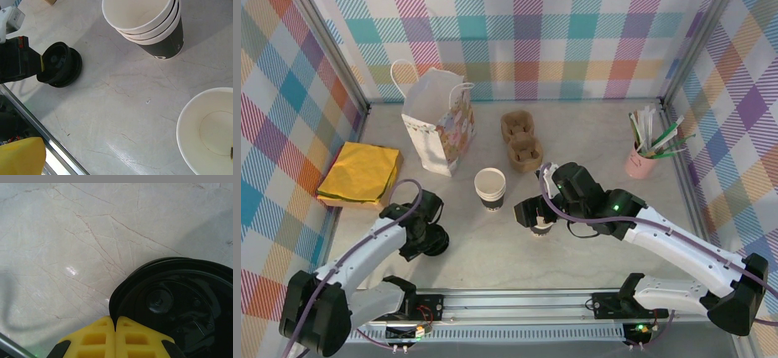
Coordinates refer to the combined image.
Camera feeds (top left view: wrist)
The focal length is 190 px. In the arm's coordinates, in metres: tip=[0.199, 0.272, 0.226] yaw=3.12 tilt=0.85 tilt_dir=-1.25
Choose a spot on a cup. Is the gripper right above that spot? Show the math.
Cup: at (222, 128)
Spot straight below the gripper: (175, 143)
Gap right in the picture ≈ 0.050 m
Gap up in the picture ≈ 0.018 m
Picture right, in the arm's axes = (cos(yaw), sin(yaw)) = (cos(3.12), sin(3.12)) = (-1.000, 0.022)
Picture up, in the arm's axes = (-sin(yaw), cos(yaw)) = (-0.022, -1.000)
Move = gap right × picture right + gap up × picture up = 0.050 × (-1.000, 0.022) + 0.018 × (-0.022, -1.000) = (-0.050, -0.017) m
Target = tip + move = (0.199, 0.272) + (-0.050, -0.017) = (0.149, 0.255) m
Length of the move = √((-0.050)² + (-0.017)²) = 0.053 m
Lined up (within 0.02 m)? 0.053 ≥ 0.02, so no
